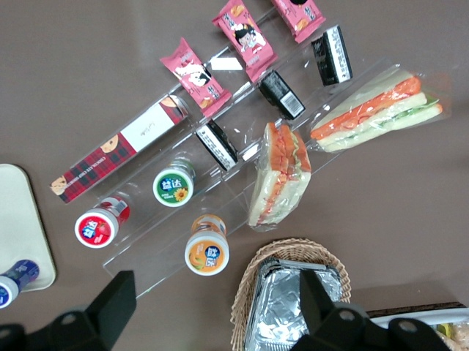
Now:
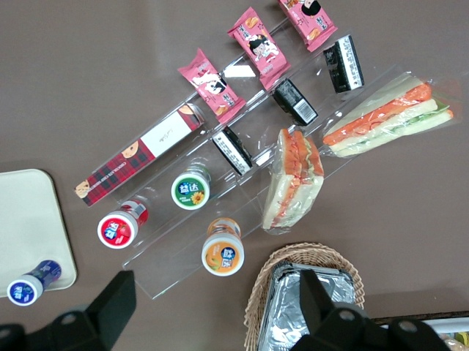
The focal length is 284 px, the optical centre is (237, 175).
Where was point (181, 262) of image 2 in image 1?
[165, 260]
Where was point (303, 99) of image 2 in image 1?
[290, 91]
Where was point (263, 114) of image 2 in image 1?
[249, 107]
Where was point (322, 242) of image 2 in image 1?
[309, 237]
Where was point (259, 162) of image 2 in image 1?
[245, 157]
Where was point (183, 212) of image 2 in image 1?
[166, 209]
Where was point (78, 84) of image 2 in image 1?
[54, 74]
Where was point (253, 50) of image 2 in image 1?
[238, 40]
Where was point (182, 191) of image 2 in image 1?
[165, 187]
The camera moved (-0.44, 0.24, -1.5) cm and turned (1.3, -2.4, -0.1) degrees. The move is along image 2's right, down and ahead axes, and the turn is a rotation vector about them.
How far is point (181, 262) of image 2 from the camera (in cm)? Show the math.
In image 1: (165, 260)
Lens distortion: small
With the camera's turn undone = (165, 260) rotated by (-1.3, 2.4, 0.1) degrees = (177, 266)
Disparity in x = 177 - 181 = -4 px, too small to triangulate
Depth: about 60.9 cm
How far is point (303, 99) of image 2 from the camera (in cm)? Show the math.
In image 1: (290, 91)
Lens distortion: small
With the camera's turn undone = (290, 91) rotated by (-1.3, 2.4, 0.1) degrees = (302, 97)
Disparity in y = 97 - 99 = -2 px, too small to triangulate
Depth: about 41.3 cm
